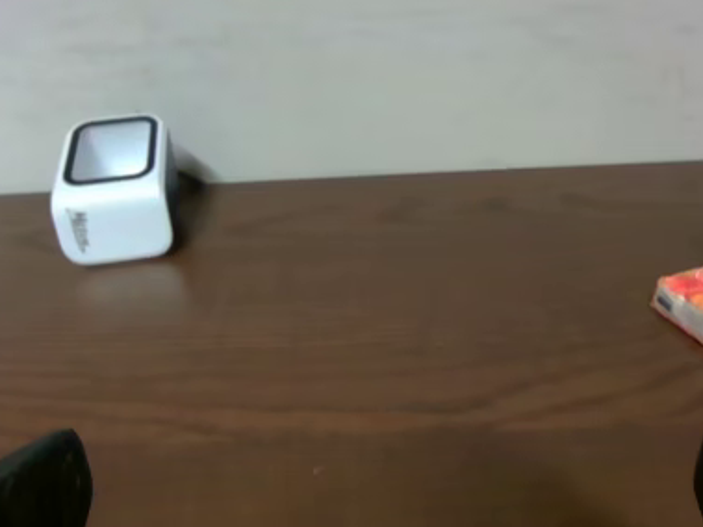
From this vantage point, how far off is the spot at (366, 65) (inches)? 21.8 in
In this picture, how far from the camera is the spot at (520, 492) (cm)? 27.6 cm
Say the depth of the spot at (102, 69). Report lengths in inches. 22.3 in
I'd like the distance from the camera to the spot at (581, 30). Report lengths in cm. 52.7 cm
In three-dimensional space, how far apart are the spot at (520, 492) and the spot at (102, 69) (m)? 0.511 m
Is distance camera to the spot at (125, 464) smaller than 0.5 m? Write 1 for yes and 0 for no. 1
